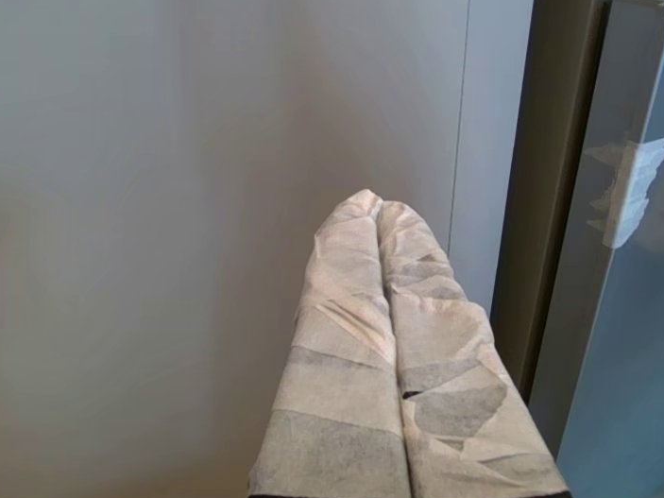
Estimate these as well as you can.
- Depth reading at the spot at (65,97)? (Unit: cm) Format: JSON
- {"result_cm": 30.9}
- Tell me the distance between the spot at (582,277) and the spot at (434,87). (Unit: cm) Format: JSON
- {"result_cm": 24.2}
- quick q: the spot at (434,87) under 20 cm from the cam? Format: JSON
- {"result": false}
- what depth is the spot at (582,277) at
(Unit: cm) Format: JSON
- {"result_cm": 56.7}
